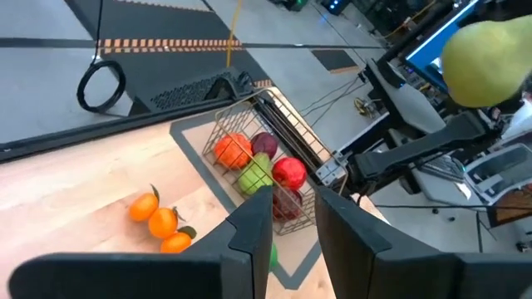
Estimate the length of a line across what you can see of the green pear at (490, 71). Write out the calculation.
Real size ≈ 7.5 cm
Opposite edges: (483, 22), (495, 105)
Size in pixels = √((495 − 483)² + (105 − 22)²) = 84 px
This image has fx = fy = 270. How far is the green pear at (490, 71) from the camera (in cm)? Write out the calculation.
Depth = focal length × real size ÷ size in pixels = 270 × 7.5 ÷ 84 = 24.1 cm
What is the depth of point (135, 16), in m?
2.09
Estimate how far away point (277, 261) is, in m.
0.53
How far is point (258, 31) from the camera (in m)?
3.25
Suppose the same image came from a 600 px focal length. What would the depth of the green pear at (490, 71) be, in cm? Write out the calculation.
Depth = focal length × real size ÷ size in pixels = 600 × 7.5 ÷ 84 = 53.6 cm
